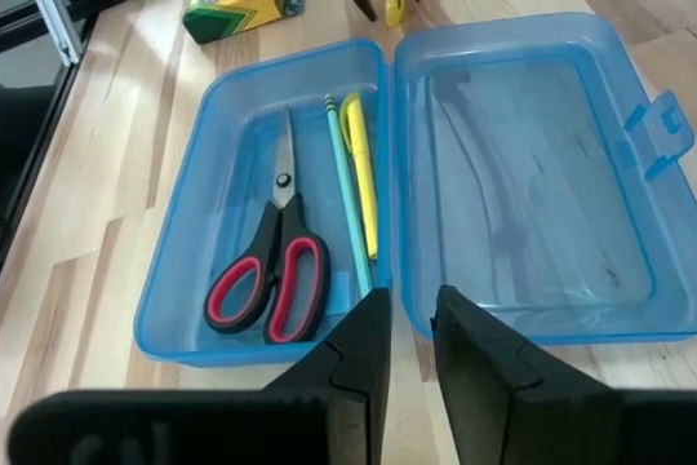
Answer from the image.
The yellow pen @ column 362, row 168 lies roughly 17.3 cm from the fingertips.
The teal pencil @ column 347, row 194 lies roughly 16.5 cm from the fingertips.
